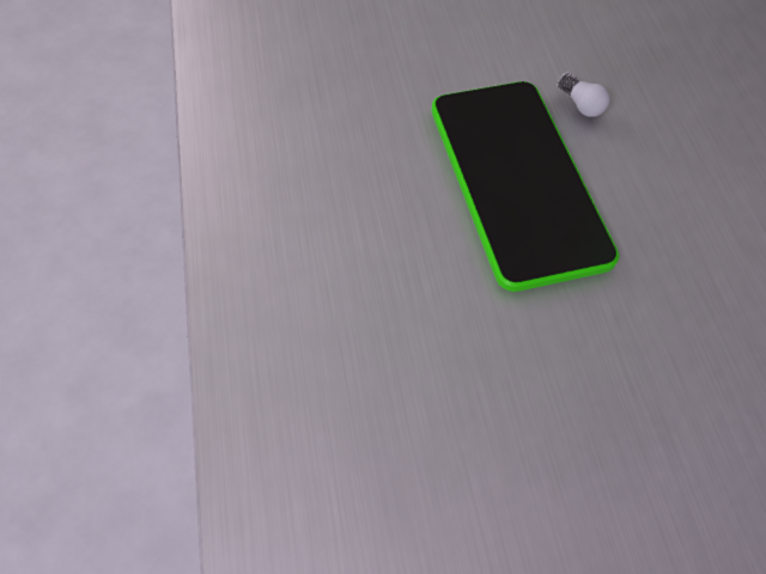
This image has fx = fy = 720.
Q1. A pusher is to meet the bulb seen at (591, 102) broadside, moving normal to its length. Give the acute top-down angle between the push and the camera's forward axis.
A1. 48°

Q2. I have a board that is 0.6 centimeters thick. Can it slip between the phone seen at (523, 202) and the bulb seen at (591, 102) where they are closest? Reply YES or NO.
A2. YES

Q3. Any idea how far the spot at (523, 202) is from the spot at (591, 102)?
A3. 8.9 centimeters

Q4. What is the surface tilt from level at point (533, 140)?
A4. 0°

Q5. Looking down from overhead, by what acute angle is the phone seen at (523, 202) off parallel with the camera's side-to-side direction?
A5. 76°

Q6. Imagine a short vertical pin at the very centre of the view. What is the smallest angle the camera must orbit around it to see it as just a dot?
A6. 31°

